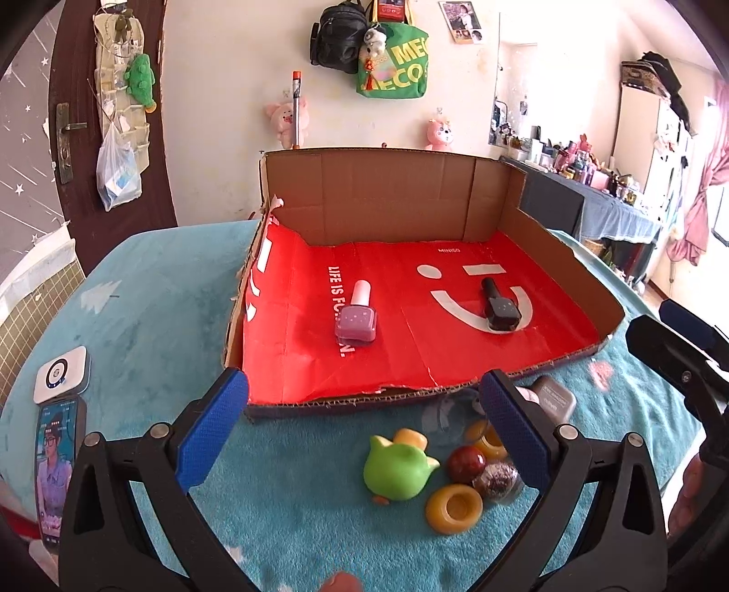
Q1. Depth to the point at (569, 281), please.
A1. 27.1 cm

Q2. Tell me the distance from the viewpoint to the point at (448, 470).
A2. 15.2 cm

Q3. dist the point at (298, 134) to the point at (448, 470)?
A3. 128.7 cm

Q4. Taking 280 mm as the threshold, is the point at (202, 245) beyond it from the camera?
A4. Yes

